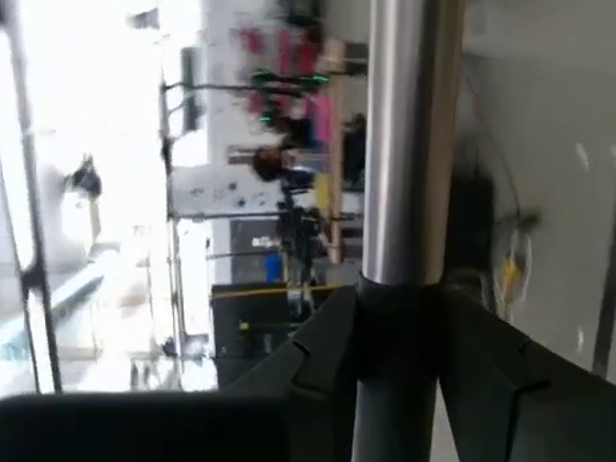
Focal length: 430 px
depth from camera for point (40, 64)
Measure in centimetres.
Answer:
350.3 cm
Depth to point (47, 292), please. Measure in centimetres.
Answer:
369.5 cm
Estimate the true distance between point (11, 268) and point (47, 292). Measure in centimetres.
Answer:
30.4 cm
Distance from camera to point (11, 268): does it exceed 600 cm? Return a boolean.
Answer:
False
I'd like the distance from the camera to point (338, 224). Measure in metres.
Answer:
2.401 m
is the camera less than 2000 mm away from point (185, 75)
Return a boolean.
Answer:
False
